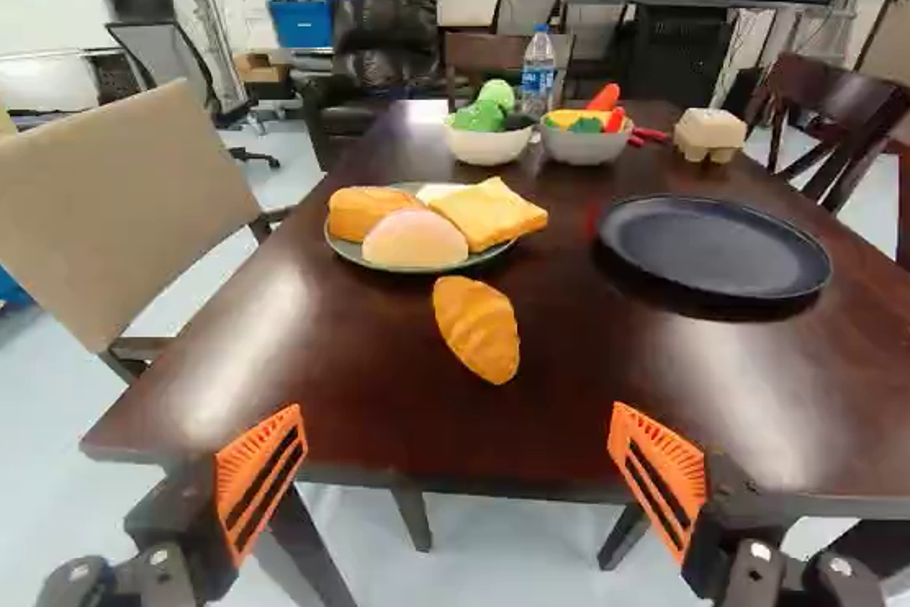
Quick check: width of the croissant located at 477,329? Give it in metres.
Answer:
Somewhere near 0.066 m.
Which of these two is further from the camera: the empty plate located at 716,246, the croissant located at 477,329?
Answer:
The empty plate sits farther back.
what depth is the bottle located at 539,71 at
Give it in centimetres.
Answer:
Depth: 74.3 cm.
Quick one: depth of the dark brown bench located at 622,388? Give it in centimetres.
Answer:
I'd say 31.5 cm.
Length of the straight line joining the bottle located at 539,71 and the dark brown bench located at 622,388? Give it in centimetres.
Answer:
roughly 70.0 cm
